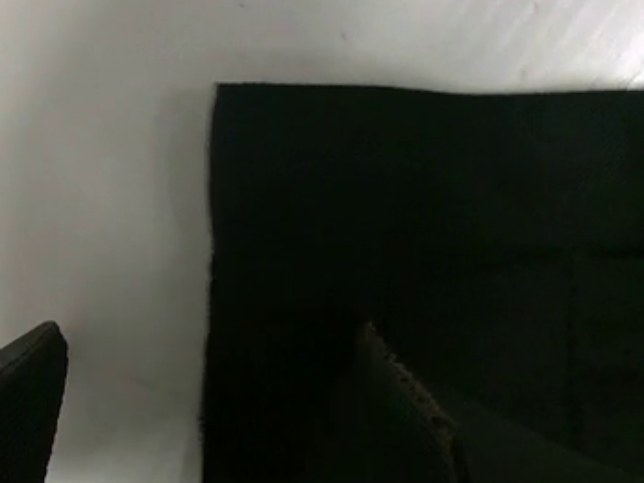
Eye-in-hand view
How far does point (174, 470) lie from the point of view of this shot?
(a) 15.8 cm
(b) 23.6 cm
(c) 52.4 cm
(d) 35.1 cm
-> a
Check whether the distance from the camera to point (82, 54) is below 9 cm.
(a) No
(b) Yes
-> a
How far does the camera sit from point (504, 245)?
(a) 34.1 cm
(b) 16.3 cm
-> b
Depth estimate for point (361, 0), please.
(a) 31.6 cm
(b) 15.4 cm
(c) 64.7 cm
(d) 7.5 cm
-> b
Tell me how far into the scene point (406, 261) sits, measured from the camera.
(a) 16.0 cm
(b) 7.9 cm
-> a
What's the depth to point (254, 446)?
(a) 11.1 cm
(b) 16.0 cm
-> b
